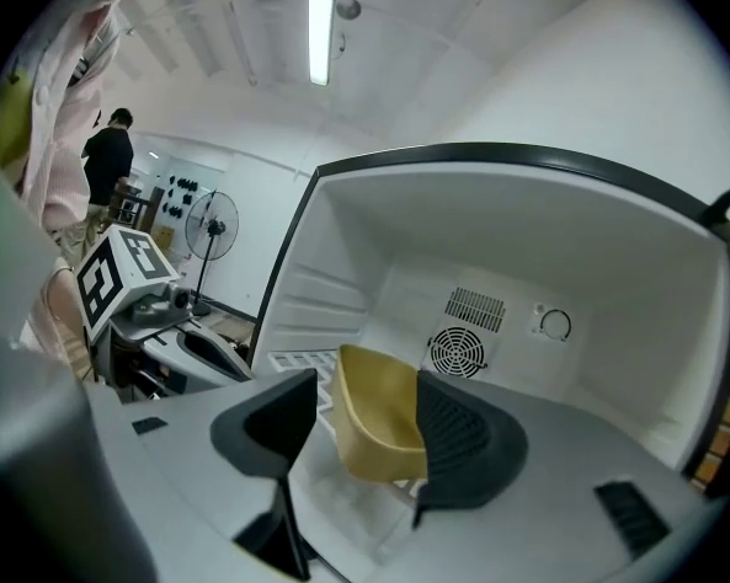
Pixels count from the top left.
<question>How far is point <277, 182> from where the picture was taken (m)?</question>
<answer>About 2.07 meters.</answer>
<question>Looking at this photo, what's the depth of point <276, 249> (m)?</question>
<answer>About 2.20 meters.</answer>
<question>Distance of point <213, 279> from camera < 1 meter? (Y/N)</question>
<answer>N.</answer>
